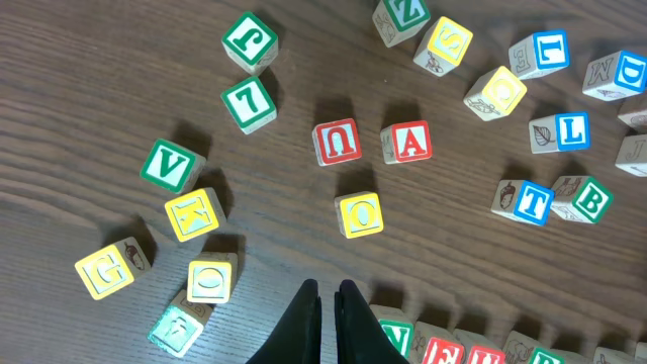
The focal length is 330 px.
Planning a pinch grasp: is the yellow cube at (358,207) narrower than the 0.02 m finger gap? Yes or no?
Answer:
no
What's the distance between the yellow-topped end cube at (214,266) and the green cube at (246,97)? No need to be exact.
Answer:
0.12 m
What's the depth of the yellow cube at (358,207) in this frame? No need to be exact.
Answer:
0.25 m
